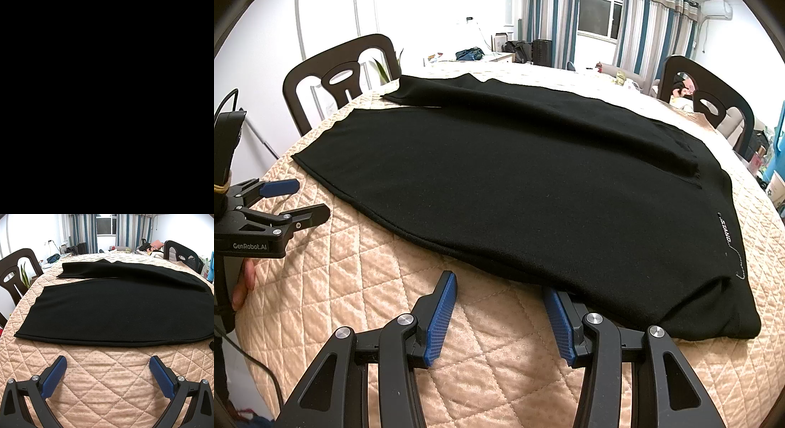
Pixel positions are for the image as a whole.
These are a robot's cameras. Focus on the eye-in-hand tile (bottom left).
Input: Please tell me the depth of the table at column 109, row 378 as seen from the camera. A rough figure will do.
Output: The table at column 109, row 378 is at a depth of 10cm.
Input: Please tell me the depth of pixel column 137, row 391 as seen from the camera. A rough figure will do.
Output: Pixel column 137, row 391 is at a depth of 8cm.
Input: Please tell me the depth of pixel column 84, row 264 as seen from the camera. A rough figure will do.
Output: Pixel column 84, row 264 is at a depth of 25cm.
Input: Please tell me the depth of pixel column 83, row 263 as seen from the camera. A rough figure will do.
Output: Pixel column 83, row 263 is at a depth of 25cm.
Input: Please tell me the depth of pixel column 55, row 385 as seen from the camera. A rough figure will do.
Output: Pixel column 55, row 385 is at a depth of 7cm.
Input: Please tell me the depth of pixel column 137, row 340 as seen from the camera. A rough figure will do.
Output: Pixel column 137, row 340 is at a depth of 12cm.
